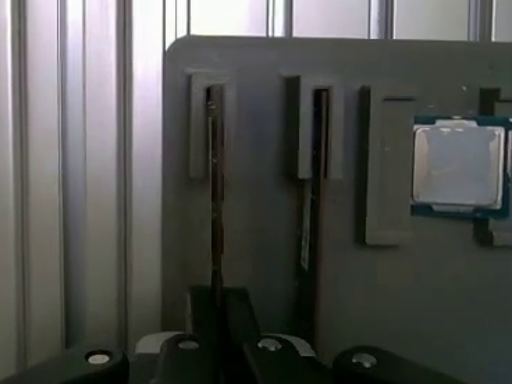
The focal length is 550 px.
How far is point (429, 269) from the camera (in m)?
0.21
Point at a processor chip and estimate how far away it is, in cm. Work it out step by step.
Position in the image: (462, 152)
Endpoints: (460, 217), (463, 117)
Apparent size = √((463 - 460)² + (217 - 117)²) = 100 px
True size ≈ 3.7 cm
Depth = focal length × true size / apparent size = 550 × 3.7 / 100 = 20.4 cm
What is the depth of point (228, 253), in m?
0.21
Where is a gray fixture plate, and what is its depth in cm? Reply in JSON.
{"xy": [484, 309], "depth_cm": 21.0}
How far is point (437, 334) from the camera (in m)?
0.21
